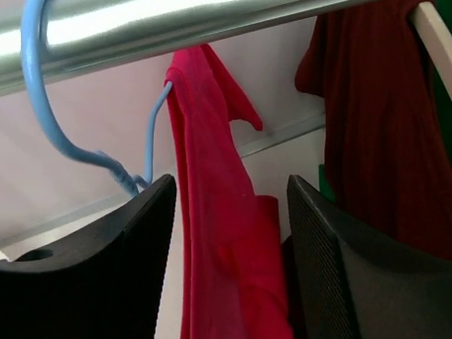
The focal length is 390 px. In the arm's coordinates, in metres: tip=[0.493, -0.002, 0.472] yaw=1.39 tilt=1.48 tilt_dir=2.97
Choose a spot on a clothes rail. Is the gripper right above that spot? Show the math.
Clothes rail: at (102, 27)
Going straight down, the gripper lands at: (279, 323)
Error right in the image ≈ -0.020 m
Error up in the image ≈ 0.002 m
Image right, in the arm's axes = (cos(yaw), sin(yaw)) = (cos(1.39), sin(1.39)) = (0.180, 0.984)
Image up, in the arm's axes = (-sin(yaw), cos(yaw)) = (-0.984, 0.180)
Move = error right * image right + error up * image up = -0.020 * (0.180, 0.984) + 0.002 * (-0.984, 0.180) = (-0.006, -0.019) m
Goal = tip + move = (0.493, -0.002) + (-0.006, -0.019) = (0.487, -0.021) m
Length of the move = sqrt((-0.006)^2 + (-0.019)^2) = 0.01992 m
Lined up (within 0.02 m)? 0.01992 < 0.02, so yes
